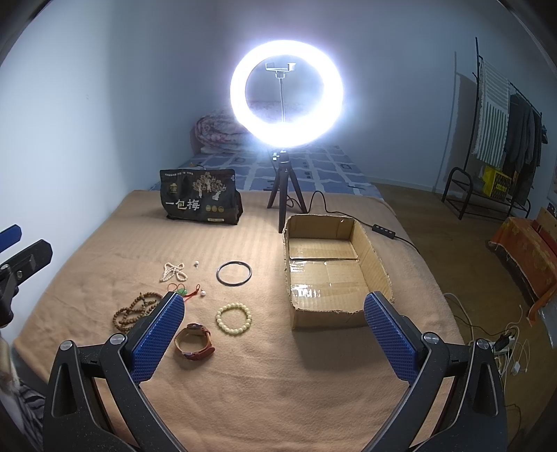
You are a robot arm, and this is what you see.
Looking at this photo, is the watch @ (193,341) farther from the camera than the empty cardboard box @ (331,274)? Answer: nope
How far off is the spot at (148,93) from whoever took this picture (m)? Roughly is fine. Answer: 0.67 m
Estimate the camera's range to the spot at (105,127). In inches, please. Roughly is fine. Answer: 19 in
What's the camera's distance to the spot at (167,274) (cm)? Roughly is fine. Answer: 40 cm
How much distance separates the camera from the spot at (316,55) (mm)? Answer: 333 mm
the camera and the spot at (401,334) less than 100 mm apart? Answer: yep
